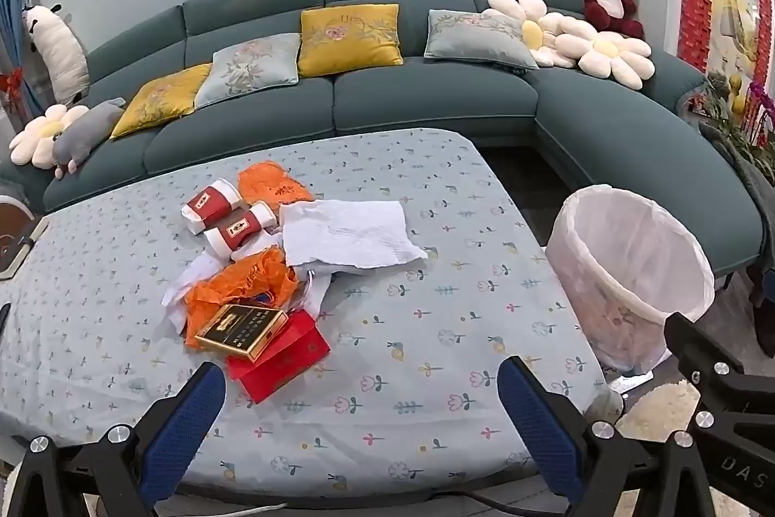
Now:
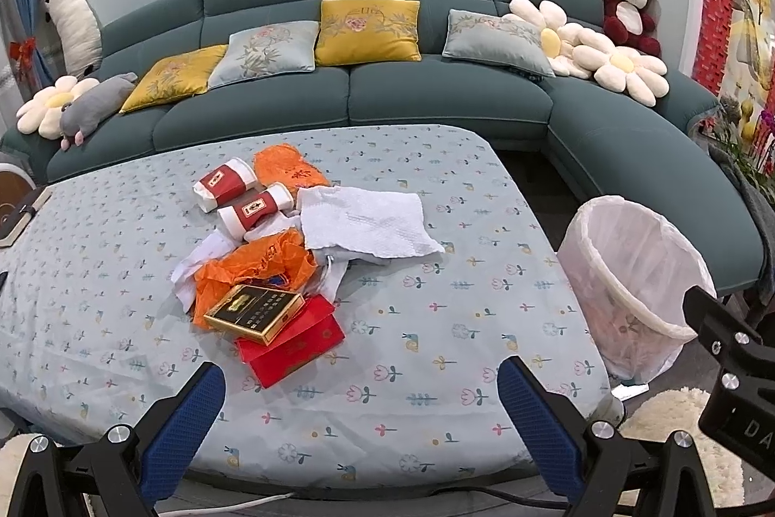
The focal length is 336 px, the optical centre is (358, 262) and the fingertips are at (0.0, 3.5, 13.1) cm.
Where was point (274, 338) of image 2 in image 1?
[260, 355]
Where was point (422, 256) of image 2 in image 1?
[405, 263]
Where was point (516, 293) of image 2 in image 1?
[503, 293]
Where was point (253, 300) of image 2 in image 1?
[240, 319]
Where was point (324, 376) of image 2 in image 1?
[312, 389]
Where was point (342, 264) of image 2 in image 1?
[325, 277]
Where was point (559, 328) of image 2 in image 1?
[548, 326]
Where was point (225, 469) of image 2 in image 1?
[222, 483]
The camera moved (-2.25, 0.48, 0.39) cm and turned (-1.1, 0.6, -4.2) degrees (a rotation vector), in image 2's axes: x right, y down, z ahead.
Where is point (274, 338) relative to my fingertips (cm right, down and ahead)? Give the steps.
Same point in image 1: (260, 355)
Lens distortion: too large to triangulate
Estimated depth ≈ 26.7 cm
Right of the camera ≈ -7.0 cm
Down from the camera ≈ 6.3 cm
From the fingertips = (right, down, depth) - fingertips = (-7.0, 6.3, 26.7) - (0.0, 3.5, 13.1) = (-7.0, 2.8, 13.6) cm
Between the fingers? no
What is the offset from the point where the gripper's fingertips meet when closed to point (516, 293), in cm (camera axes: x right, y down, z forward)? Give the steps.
Same point in image 1: (503, 293)
Lens distortion: too large to triangulate
Estimated depth ≈ 33.3 cm
Right of the camera ≈ 17.1 cm
Down from the camera ≈ 3.3 cm
From the fingertips = (right, down, depth) - fingertips = (17.1, 3.3, 33.3) - (0.0, 3.5, 13.1) = (17.1, -0.2, 20.2) cm
Between the fingers? no
